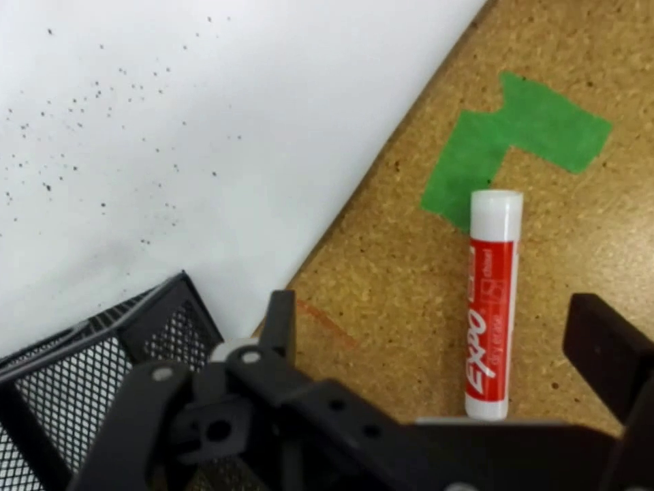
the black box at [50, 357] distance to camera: 161 mm
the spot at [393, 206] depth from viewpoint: 189 mm
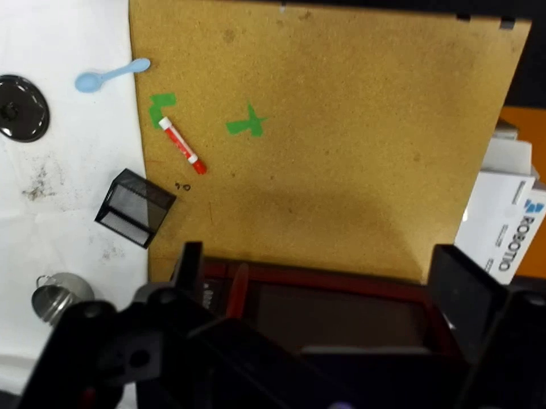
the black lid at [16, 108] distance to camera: 698 mm
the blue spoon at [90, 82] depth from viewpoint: 680 mm
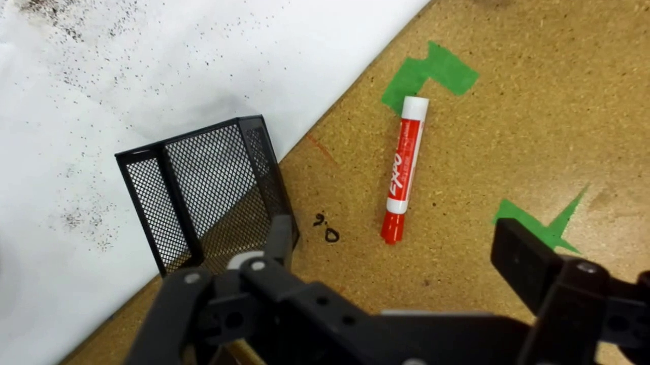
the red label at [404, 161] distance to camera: 285 mm
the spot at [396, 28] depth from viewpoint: 278 mm
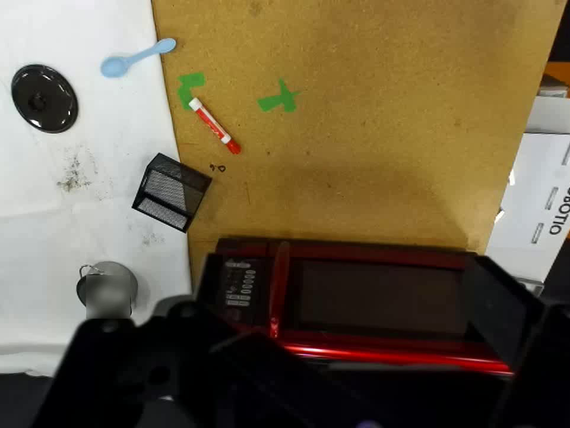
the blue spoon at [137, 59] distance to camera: 693 mm
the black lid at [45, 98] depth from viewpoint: 733 mm
